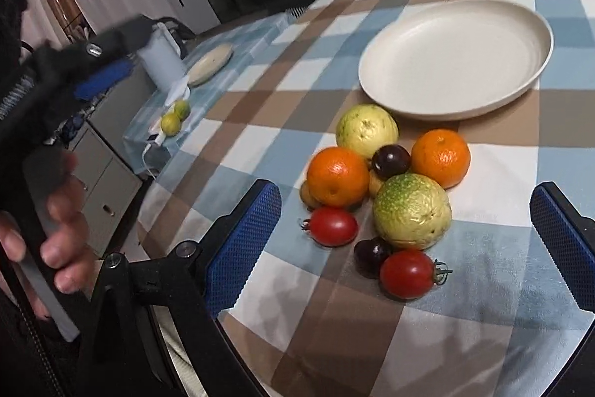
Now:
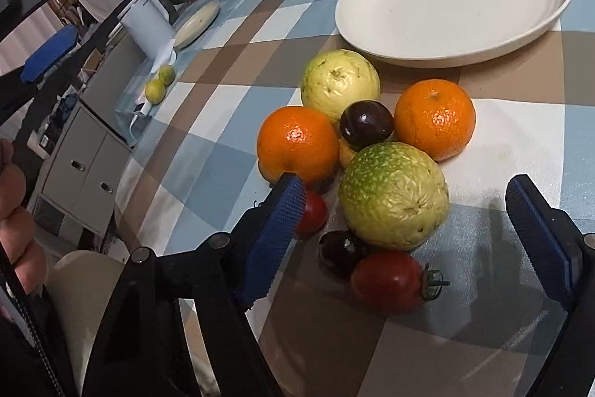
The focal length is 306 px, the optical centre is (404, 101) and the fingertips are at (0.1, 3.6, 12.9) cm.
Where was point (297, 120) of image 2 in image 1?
[341, 157]
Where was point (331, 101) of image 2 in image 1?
[363, 144]
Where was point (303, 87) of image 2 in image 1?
[339, 132]
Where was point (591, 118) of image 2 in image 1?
[559, 156]
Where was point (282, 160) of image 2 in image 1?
[329, 186]
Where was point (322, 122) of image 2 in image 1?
[357, 159]
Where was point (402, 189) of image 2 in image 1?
[420, 202]
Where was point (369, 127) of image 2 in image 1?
[394, 163]
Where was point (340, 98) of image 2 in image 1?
[370, 142]
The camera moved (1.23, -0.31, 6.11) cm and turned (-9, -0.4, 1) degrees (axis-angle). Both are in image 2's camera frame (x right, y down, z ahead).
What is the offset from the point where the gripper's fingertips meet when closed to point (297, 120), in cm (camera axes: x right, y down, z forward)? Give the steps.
Match in image 1: (341, 157)
Lens distortion: small
With the camera's turn undone = (341, 157) rotated by (9, 0.4, -1) degrees = (345, 109)
Disparity in x = 345 − 297 = 48 px
Pixels from centre = 345 − 404 = -59 px
Depth = (focal length × move right − pixels from centre × move ahead) / disparity = (306 × 1.23 − (-59) × 6.11) / 48 = (376.38 − (-360.49)) / 48 = 736.87 / 48 = 15.4 cm
Right of the camera ≈ -5.6 cm
Down from the camera ≈ 1.0 cm
Offset = (right, down, depth) − fingertips = (-5.6, 1.0, 15.4) − (0.1, 3.6, 12.9) = (-5.7, -2.6, 2.5) cm
Between the fingers? no
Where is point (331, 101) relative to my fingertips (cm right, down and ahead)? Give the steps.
Match in image 1: (363, 144)
Lens distortion: small
With the camera's turn undone = (363, 144) rotated by (9, 0.4, -1) degrees = (366, 96)
Disparity in x = 366 − 331 = 35 px
Pixels from centre = 366 − 404 = -38 px
Depth = (focal length × move right − pixels from centre × move ahead) / disparity = (306 × 1.23 − (-38) × 6.11) / 35 = (376.38 − (-232.18)) / 35 = 608.56 / 35 = 17.4 cm
Right of the camera = (x − centre x) × depth / focal length = (331 − 404) × 17.4 / 306 = -4.2 cm
Down from the camera = (y − centre y) × depth / focal length = (101 − 101) × 17.4 / 306 = 0.0 cm
Offset = (right, down, depth) − fingertips = (-4.2, 0.0, 17.4) − (0.1, 3.6, 12.9) = (-4.3, -3.6, 4.5) cm
Between the fingers? no
